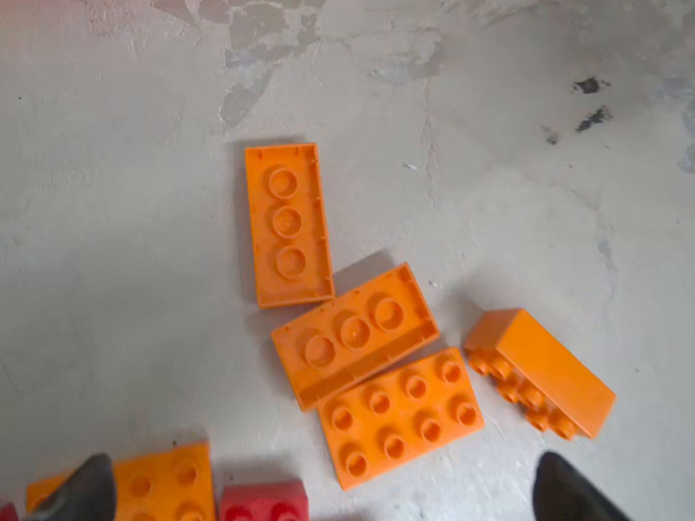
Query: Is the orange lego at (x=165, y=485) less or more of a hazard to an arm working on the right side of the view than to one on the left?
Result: Less
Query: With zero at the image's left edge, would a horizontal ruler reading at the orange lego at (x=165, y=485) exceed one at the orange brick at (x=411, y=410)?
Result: No
